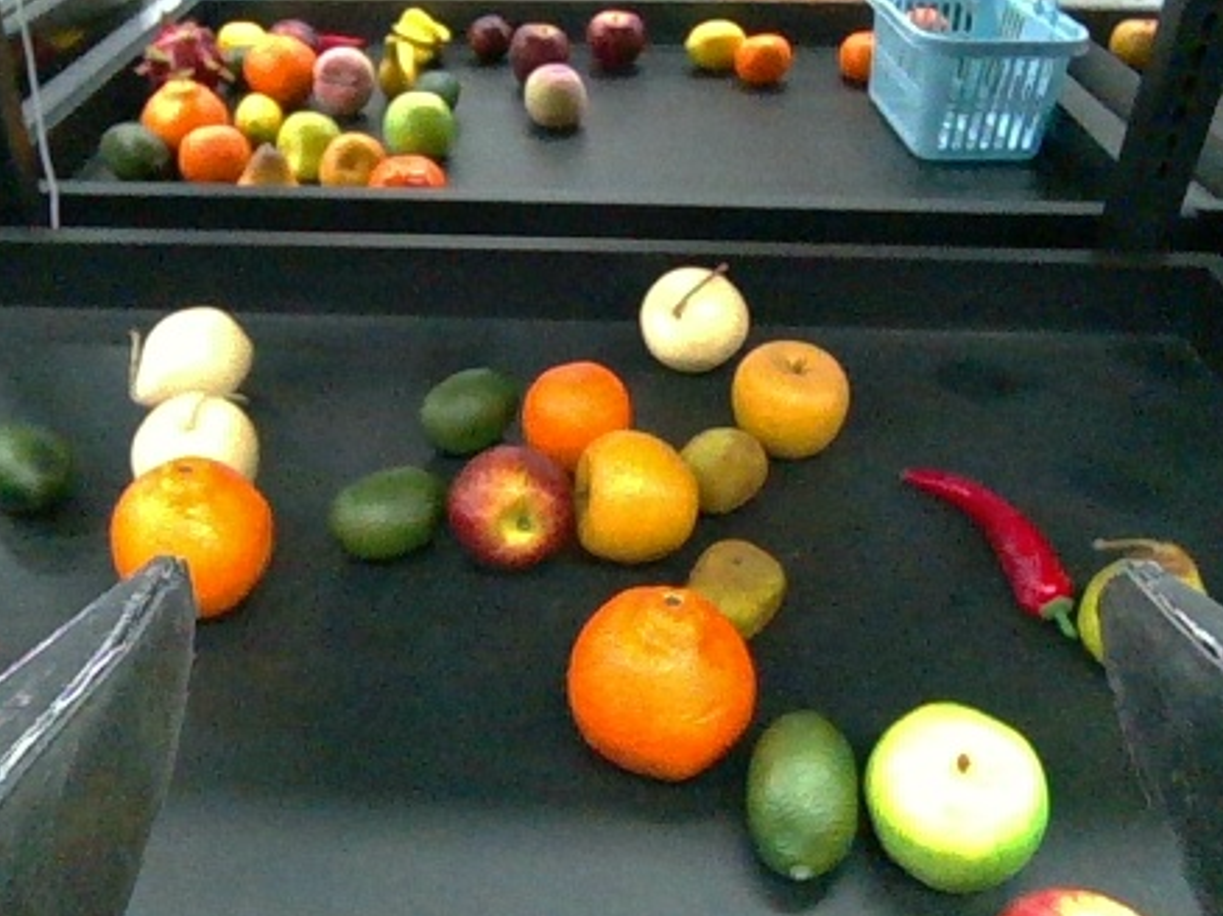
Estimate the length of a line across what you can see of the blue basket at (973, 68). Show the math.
True span ≈ 25.8 cm
Edge pixels: (875, 43), (1087, 43)
Span in the image = 1087 − 875 = 212 px
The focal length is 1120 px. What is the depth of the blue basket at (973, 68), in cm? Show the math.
Depth = focal length × true span ÷ span in the image = 1120 × 25.8 ÷ 212 = 136.3 cm
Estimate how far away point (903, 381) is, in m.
0.920
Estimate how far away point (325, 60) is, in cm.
143.1
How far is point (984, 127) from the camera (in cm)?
134.7
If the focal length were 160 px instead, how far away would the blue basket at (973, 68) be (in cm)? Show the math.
Depth = focal length × true span ÷ span in the image = 160 × 25.8 ÷ 212 = 19.5 cm
